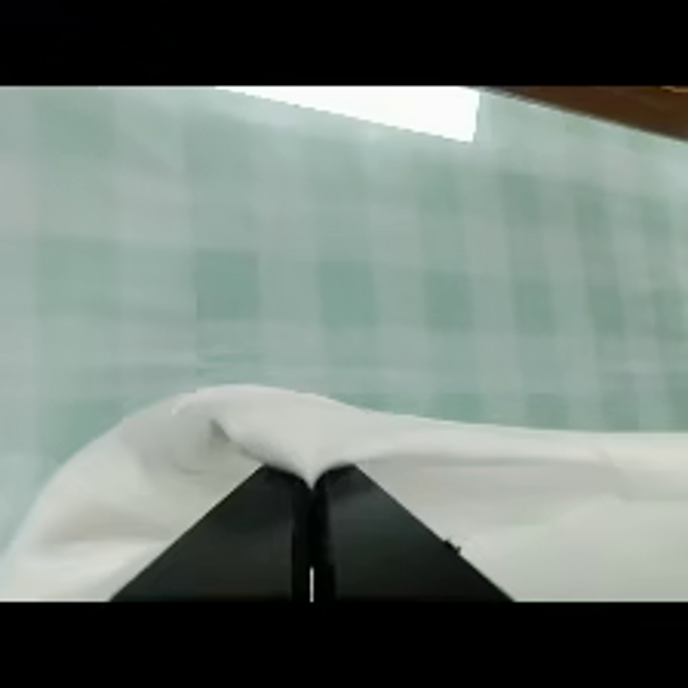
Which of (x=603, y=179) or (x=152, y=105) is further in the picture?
(x=603, y=179)

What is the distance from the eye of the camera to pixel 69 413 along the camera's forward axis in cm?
35.0

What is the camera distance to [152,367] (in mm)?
376

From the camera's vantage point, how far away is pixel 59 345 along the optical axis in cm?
35.5

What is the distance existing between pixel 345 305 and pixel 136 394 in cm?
14.0

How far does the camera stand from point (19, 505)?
331 mm

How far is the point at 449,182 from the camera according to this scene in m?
0.51

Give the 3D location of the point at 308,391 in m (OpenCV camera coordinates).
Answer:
(-0.007, 0.020, 0.419)

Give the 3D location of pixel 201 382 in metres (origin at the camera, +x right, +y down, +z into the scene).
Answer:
(-0.063, 0.014, 0.388)

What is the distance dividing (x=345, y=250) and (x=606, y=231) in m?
0.26

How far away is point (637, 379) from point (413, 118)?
26.7cm

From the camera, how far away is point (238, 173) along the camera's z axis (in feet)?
1.38

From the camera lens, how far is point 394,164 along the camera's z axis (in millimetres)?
484

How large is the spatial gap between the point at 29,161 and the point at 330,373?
0.19 metres

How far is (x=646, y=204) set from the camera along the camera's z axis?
62.5 centimetres

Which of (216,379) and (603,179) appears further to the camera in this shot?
(603,179)

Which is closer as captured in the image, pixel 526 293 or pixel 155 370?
pixel 155 370

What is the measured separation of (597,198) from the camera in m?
0.59

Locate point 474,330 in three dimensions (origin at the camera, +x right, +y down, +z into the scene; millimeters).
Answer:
(103, -17, 494)

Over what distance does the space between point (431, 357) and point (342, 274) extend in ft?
0.26

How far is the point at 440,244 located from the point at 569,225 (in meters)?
0.14
